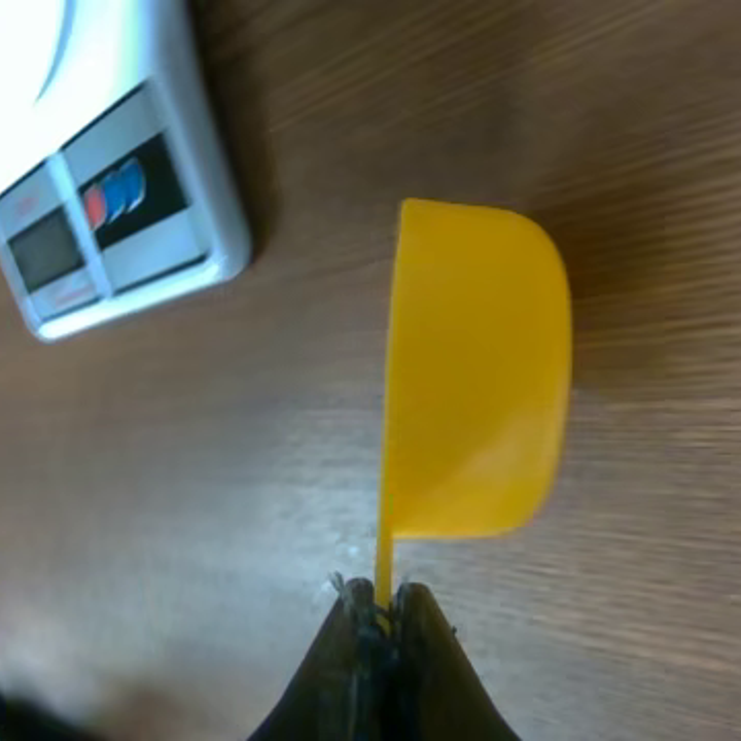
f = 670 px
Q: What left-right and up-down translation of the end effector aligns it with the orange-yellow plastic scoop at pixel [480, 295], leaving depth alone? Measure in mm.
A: Right by 13 mm, up by 38 mm.
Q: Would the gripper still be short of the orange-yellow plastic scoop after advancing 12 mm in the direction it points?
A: Yep.
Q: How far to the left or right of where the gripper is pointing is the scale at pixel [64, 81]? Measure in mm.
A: Left by 114 mm.
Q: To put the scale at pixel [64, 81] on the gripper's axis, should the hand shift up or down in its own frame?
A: Up.
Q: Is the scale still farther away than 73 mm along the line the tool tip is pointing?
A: Yep.
